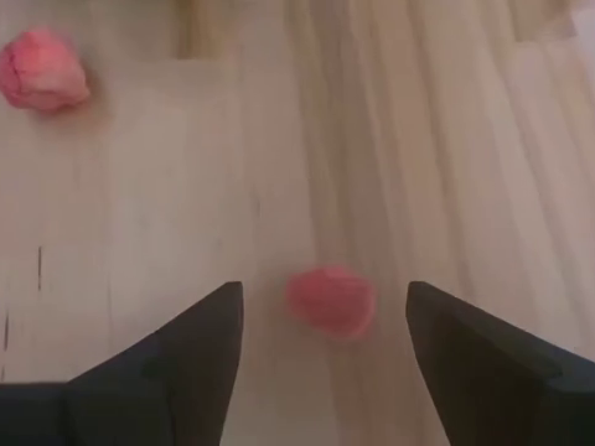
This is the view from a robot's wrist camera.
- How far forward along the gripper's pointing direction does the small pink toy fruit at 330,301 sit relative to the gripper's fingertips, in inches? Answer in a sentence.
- The small pink toy fruit at 330,301 lies ahead of the gripper tips, along the gripper axis, by 0.2 in.
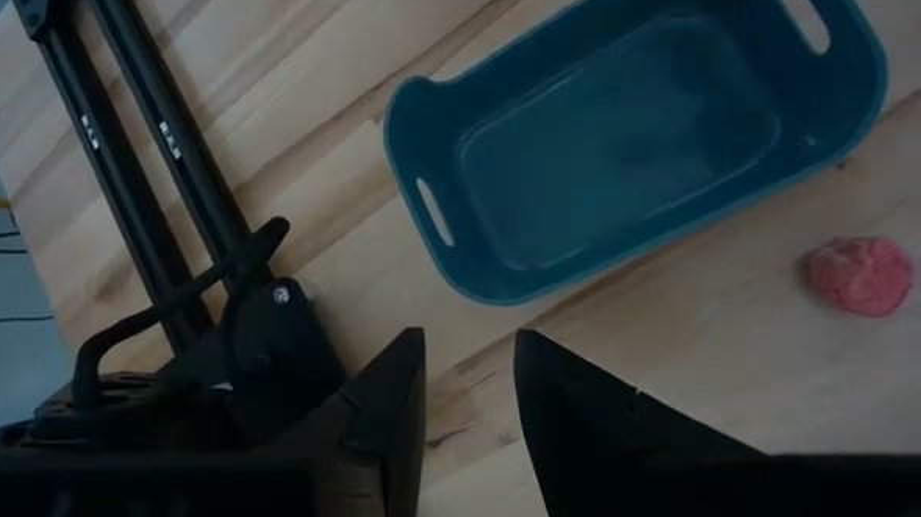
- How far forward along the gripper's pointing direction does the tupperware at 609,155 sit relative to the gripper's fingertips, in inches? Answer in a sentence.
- The tupperware at 609,155 lies ahead of the gripper tips, along the gripper axis, by 5.4 in.
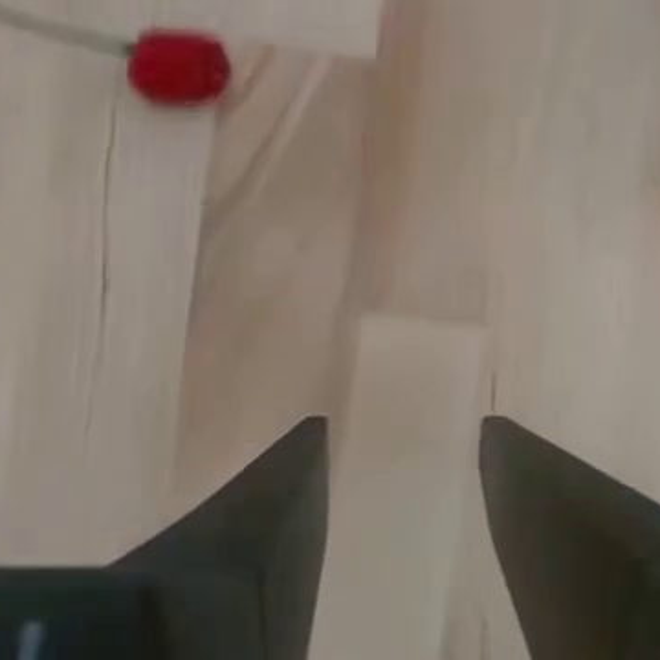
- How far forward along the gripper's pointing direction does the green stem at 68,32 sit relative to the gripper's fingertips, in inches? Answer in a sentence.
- The green stem at 68,32 lies ahead of the gripper tips, along the gripper axis, by 3.9 in.
